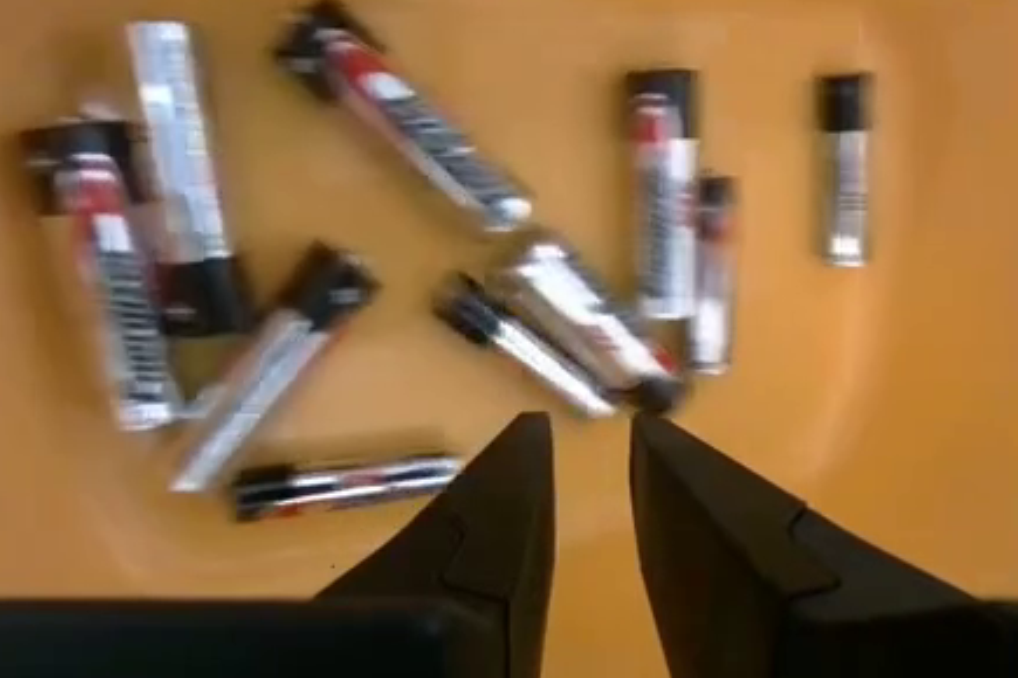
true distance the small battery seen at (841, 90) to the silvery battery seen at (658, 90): 1.9 inches.
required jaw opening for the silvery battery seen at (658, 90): 0.5 inches.
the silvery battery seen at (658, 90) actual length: 2.0 inches.
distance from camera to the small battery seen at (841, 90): 6.7 inches.
